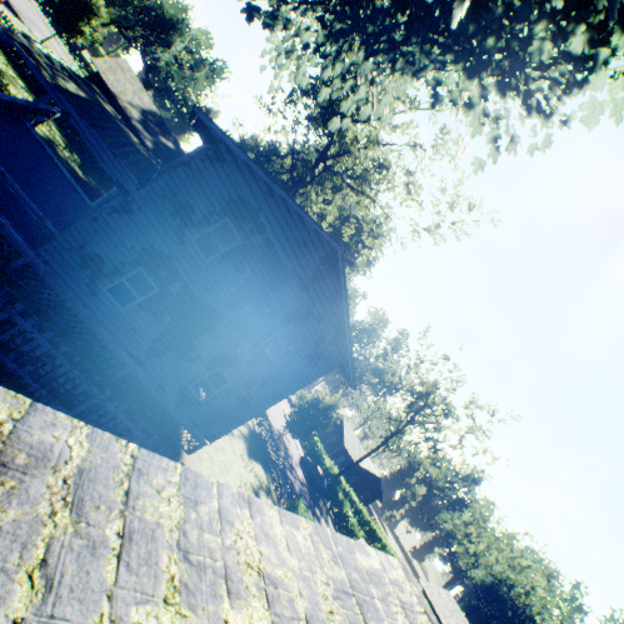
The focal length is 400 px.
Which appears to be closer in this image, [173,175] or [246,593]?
[246,593]

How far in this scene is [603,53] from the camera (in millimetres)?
6133

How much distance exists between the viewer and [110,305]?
14586 mm

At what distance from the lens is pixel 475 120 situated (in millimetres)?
9582

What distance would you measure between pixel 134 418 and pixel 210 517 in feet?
34.4

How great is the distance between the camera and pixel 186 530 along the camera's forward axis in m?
2.59

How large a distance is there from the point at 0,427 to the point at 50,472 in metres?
0.38

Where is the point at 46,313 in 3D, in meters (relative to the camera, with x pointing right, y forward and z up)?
(-9.20, 14.20, -0.09)

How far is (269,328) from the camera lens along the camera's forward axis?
54.7 feet

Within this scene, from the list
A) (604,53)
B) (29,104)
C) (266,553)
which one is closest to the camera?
(266,553)

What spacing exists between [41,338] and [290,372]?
962cm

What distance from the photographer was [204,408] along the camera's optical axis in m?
17.2

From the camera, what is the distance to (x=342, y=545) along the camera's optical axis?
12.4 feet

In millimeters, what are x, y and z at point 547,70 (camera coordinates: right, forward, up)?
(5821, 10102, 5928)

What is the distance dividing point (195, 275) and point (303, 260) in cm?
413

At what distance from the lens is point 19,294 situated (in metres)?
13.4

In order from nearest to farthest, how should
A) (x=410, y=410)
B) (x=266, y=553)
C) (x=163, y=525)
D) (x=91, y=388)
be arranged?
(x=163, y=525)
(x=266, y=553)
(x=91, y=388)
(x=410, y=410)

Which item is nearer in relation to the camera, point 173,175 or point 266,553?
point 266,553

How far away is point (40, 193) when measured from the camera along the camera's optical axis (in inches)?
673

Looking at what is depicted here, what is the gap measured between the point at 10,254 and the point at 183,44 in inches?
3227

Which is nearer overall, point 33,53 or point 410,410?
point 33,53

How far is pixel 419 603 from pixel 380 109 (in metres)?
10.9

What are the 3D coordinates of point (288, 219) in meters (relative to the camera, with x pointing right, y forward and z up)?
(-0.87, 15.26, 3.42)
